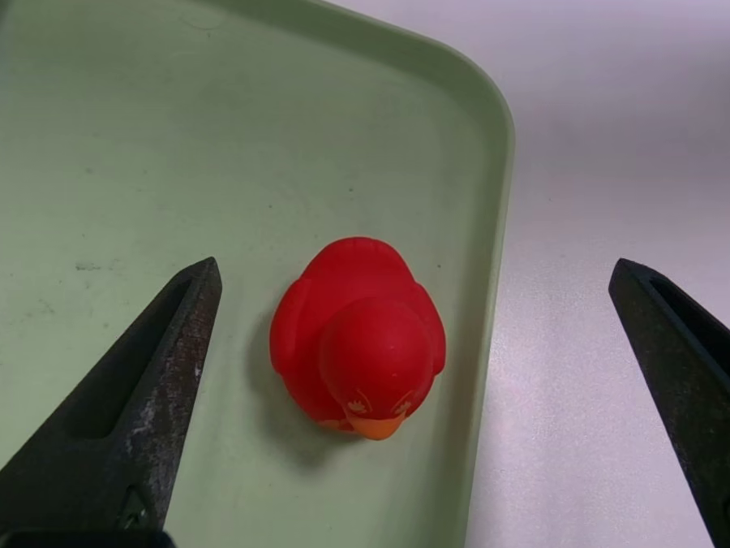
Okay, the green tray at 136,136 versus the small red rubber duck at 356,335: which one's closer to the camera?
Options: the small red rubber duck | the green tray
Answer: the small red rubber duck
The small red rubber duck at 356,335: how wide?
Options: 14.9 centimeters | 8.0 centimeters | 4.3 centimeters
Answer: 4.3 centimeters
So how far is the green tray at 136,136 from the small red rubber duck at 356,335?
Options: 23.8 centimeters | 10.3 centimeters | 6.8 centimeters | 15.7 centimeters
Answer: 10.3 centimeters
